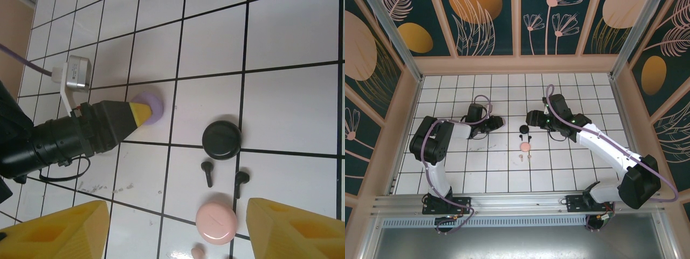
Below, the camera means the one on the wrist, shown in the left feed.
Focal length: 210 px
[INFO] the pink charging case at (216,223) width, estimated: 4.7 cm
